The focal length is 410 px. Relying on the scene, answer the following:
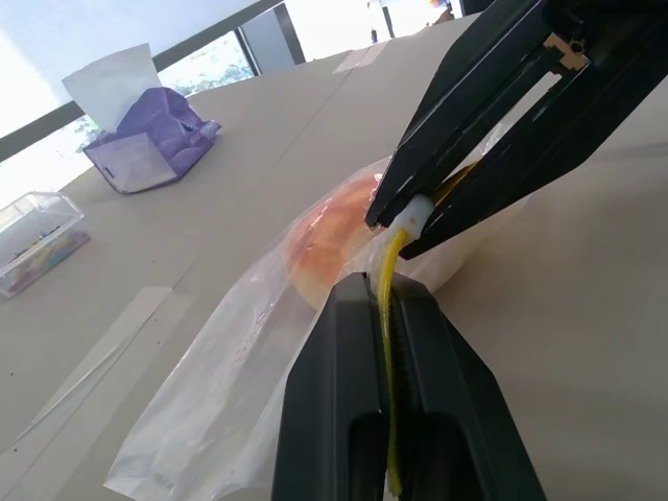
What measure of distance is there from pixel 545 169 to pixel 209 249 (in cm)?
25.1

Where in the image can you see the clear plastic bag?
(219,407)

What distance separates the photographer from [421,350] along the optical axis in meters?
0.066

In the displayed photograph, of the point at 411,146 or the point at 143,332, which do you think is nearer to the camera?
the point at 411,146

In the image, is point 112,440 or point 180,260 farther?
point 180,260

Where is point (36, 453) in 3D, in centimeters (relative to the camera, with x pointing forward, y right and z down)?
(20.3, -14.8, 10.0)

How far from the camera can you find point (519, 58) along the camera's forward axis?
85 mm

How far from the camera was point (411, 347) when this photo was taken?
0.067 metres

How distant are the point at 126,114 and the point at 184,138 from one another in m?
0.062

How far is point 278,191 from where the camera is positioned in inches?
13.12

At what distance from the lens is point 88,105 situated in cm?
40.1

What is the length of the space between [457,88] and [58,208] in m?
0.448

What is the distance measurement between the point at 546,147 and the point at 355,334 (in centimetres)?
5.9

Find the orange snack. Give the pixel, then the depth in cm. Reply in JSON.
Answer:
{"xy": [329, 234], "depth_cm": 17.5}

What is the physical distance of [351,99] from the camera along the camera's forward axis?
0.444m

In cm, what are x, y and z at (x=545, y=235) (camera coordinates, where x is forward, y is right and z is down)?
(19.2, 10.0, -0.8)

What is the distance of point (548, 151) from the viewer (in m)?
0.089

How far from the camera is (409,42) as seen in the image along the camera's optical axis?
541 mm
